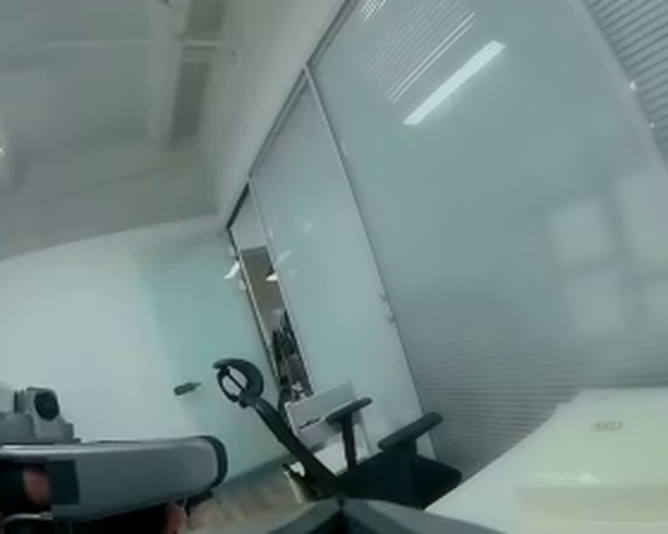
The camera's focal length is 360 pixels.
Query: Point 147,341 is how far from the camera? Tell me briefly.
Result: Approximately 2.65 m.
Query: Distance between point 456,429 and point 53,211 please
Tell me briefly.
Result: About 3.38 m, straight-line.
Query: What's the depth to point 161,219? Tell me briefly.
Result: 3.02 m, roughly.
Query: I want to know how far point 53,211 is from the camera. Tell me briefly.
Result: Point 53,211 sits about 2.68 m away.
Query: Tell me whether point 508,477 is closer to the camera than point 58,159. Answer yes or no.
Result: Yes
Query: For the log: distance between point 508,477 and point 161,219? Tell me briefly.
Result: Around 3.17 m.
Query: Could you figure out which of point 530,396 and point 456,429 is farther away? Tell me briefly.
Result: Point 456,429 is further.
